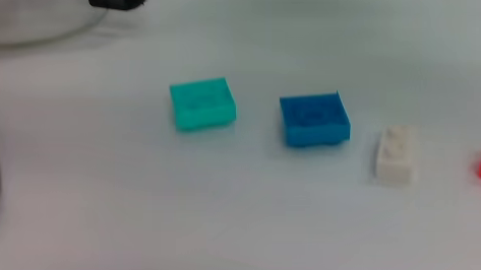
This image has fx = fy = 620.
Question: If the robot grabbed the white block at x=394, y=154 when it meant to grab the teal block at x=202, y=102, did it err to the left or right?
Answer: right

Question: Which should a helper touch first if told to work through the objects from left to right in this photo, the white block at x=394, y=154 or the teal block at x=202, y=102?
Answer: the teal block

